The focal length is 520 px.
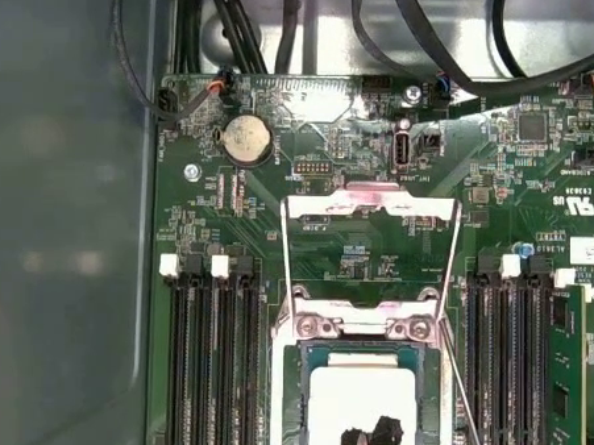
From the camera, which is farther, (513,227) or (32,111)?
(513,227)

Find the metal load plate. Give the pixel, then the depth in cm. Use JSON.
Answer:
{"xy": [372, 195], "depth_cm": 17.2}

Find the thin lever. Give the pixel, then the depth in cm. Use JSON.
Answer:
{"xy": [464, 402], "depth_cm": 21.0}

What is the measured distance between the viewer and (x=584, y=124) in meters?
0.219

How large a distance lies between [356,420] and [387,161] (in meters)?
0.109

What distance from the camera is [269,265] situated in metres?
0.225

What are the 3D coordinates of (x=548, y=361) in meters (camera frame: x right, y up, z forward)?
(0.103, -0.057, 0.204)

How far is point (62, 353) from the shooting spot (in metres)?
0.165

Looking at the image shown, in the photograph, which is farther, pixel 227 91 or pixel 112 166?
pixel 227 91

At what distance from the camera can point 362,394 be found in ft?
0.684

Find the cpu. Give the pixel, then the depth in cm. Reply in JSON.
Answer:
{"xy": [358, 402], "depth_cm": 20.8}

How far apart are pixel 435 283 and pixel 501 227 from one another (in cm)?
3.7

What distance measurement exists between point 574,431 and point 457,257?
0.080 metres

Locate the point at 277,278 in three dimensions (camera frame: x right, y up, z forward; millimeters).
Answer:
(-8, -24, 224)

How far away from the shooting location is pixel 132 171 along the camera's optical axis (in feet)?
0.709

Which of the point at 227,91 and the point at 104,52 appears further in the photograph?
the point at 227,91

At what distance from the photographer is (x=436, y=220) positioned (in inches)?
8.68

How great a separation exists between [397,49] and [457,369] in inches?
5.77

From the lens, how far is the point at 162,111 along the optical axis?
21.6cm

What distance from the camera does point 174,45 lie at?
0.253 metres
